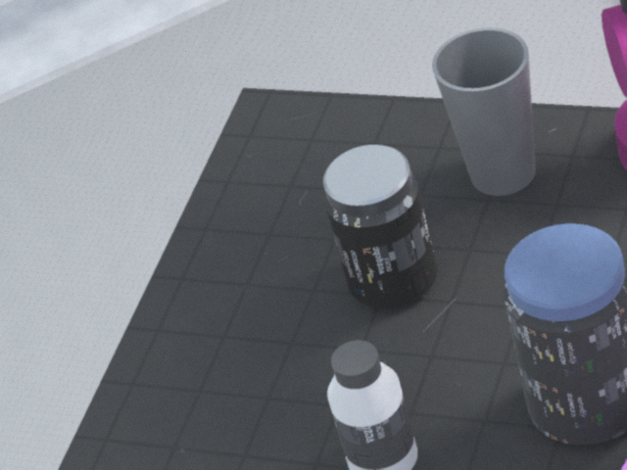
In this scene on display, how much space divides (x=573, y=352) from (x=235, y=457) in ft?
0.842

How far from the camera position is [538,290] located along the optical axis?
138.4 cm

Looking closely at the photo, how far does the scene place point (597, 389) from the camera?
55.84 inches

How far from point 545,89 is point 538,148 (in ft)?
3.522

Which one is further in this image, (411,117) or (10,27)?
(10,27)

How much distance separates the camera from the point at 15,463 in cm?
247.2

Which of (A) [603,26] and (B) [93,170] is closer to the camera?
(A) [603,26]

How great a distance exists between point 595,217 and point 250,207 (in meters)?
0.262

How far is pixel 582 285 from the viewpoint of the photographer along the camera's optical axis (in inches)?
54.32

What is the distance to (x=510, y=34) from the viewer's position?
5.250 feet

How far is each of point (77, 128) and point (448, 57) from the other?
4.316 feet

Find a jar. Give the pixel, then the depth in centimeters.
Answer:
[570, 331], 138.1 centimeters

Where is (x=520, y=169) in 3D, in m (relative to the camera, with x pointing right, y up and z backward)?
(0.149, 0.047, -1.632)

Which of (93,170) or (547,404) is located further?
(93,170)

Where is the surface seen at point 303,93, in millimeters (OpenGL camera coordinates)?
(-8, 111, -1776)

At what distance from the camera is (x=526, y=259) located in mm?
1405

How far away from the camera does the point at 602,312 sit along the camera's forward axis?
1383 millimetres

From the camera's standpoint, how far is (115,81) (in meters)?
2.920
